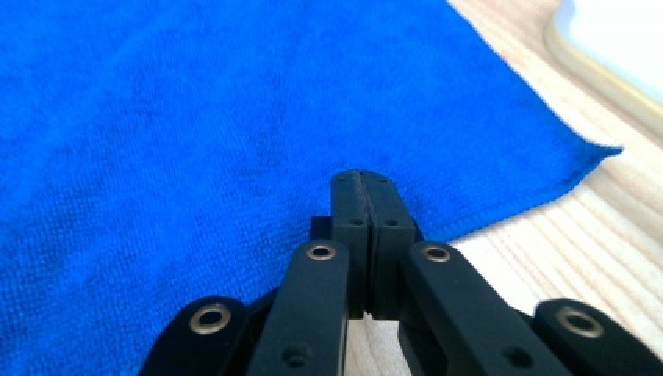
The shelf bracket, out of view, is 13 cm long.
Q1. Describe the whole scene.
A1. A bright blue cloth is spread over a light wood-grain surface, with one corner pointing to the right. A black gripper with closed fingers reaches in from the bottom of the view. Part of a pale object with a rounded edge is visible in the top right corner.

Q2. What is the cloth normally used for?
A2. Wiping or drying things

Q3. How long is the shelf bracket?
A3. 13 cm

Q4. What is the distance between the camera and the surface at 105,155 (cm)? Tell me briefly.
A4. Maybe 13.6 cm.

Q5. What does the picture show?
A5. A black gripper is positioned over a bright blue cloth on a light wooden surface.

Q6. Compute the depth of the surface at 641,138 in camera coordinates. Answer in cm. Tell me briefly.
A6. Depth: 15.2 cm.

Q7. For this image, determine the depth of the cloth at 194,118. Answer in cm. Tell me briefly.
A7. The cloth at 194,118 sits about 15.1 cm away.

